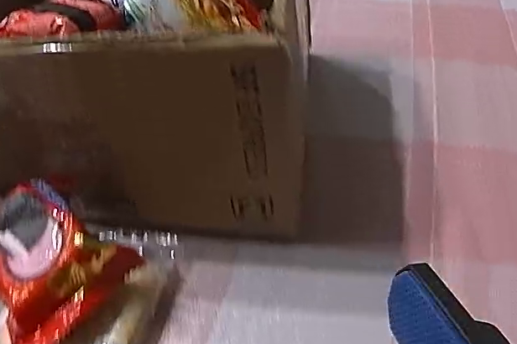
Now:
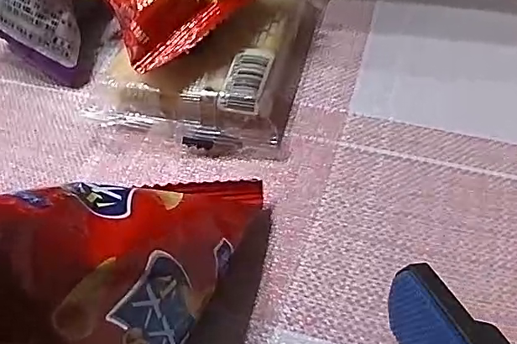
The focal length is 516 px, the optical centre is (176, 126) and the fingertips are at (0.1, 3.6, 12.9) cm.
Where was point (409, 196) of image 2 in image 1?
out of view
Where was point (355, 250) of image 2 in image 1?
out of view
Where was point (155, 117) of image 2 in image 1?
out of view
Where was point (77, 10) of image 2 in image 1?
out of view
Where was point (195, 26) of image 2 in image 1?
[60, 319]
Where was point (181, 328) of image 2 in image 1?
out of view
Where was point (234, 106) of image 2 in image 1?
out of view
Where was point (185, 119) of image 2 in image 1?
out of view
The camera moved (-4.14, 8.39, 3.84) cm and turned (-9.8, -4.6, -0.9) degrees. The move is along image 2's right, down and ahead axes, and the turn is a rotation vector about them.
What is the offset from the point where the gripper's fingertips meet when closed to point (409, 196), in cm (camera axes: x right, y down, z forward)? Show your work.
Match in image 1: out of view, so can't triangulate
Estimated depth ≈ 15.6 cm
Right of the camera ≈ 7.6 cm
Down from the camera ≈ 2.3 cm
Offset = (right, down, depth) - fingertips = (7.6, 2.3, 15.6) - (0.1, 3.6, 12.9) = (7.5, -1.3, 2.7) cm
Between the fingers? no
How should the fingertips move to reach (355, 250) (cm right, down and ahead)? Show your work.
Match in image 1: out of view, so can't triangulate
Estimated depth ≈ 15.0 cm
Right of the camera ≈ 5.5 cm
Down from the camera ≈ 3.9 cm
Offset = (right, down, depth) - fingertips = (5.5, 3.9, 15.0) - (0.1, 3.6, 12.9) = (5.4, 0.3, 2.1) cm
Between the fingers? no
